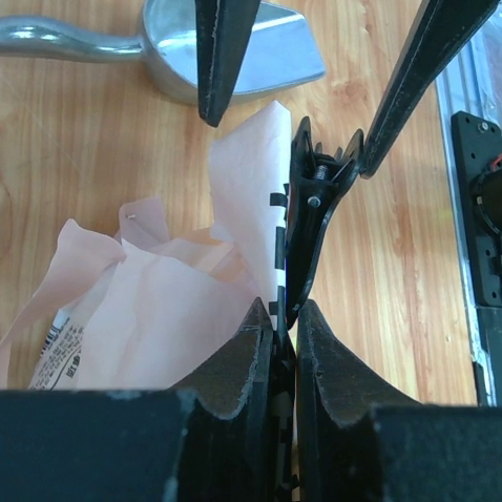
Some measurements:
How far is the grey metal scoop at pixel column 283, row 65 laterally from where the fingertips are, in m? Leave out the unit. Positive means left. 0.004
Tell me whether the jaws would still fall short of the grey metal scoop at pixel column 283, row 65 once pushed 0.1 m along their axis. yes
